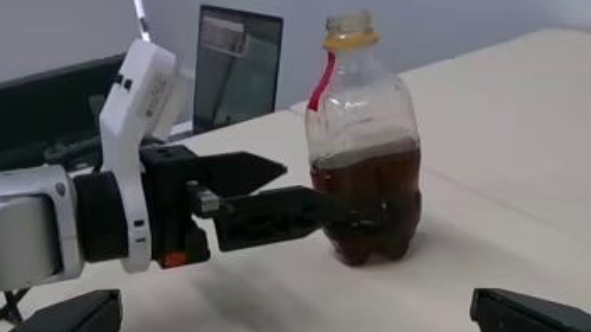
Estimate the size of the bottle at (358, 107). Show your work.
Actual span ≈ 14.3 cm
Edges: (347, 15), (377, 253)
Apparent span = √((377 - 347)² + (253 - 15)²) = 240 px
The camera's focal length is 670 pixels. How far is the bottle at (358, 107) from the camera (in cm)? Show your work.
Depth = focal length · actual span / apparent span = 670 · 14.3 / 240 = 39.9 cm
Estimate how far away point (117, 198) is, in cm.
33.7
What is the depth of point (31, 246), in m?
0.33
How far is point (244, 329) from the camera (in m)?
0.39
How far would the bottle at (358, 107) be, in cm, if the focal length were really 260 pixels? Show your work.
Depth = focal length · actual span / apparent span = 260 · 14.3 / 240 = 15.5 cm
